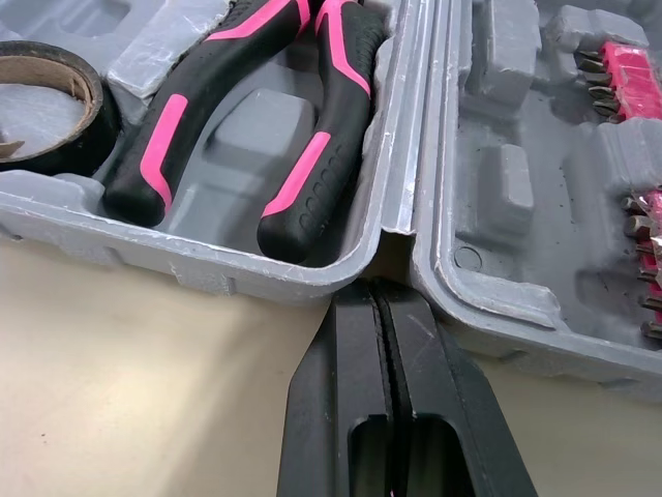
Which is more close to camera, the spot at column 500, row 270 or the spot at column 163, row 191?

The spot at column 163, row 191.

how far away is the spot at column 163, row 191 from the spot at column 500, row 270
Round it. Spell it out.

Three inches.

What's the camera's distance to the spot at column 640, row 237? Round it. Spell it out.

Four inches.

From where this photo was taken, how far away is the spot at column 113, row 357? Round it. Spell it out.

Four inches.

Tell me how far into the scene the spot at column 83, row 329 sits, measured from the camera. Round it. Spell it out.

Four inches.

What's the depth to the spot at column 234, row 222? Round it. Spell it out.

Four inches.

